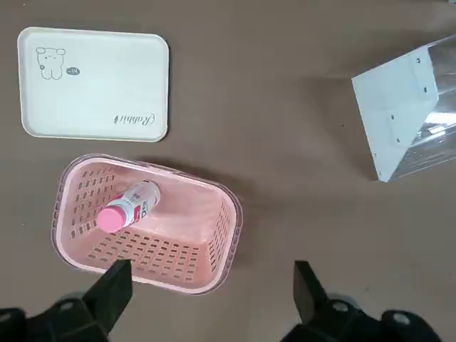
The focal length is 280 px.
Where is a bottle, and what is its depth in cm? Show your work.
Location: (129, 207)
Opposite edges: (120, 195), (138, 221)
Size in pixels = sqrt((138 - 120)^2 + (221 - 195)^2) = 32 px
Physical size ≈ 5.2 cm
Depth = focal length * physical size / size in pixels = 280 * 5.2 / 32 = 45.5 cm
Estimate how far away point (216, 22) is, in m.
0.57
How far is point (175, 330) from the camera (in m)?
0.66
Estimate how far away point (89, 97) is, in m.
0.58
